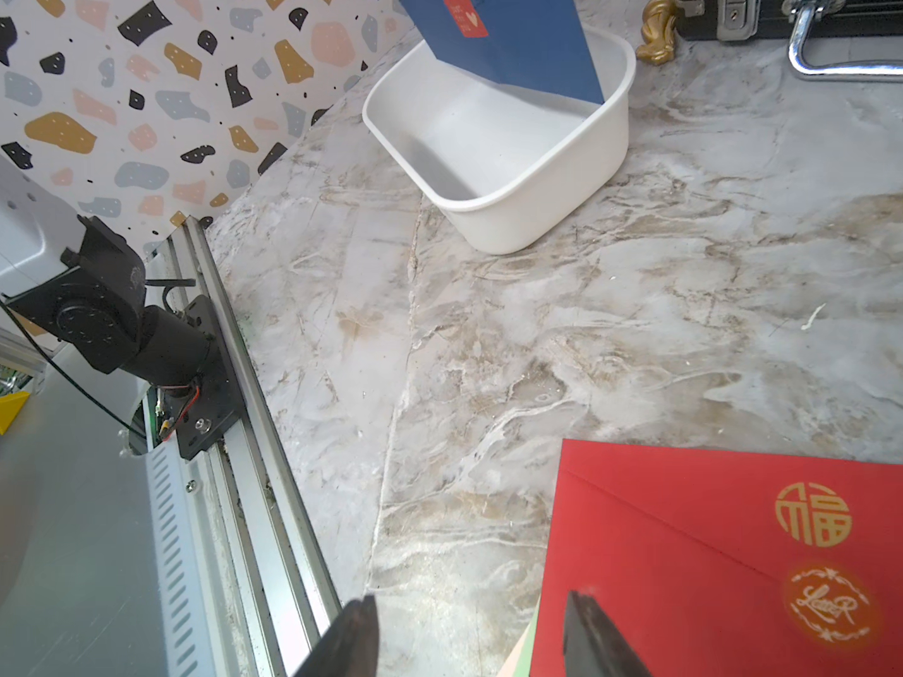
to get to the red paper envelope @ <727, 624>, which way does the gripper go and how far on each axis -> About 4.2 inches right, 3.1 inches down and 2.1 inches forward.
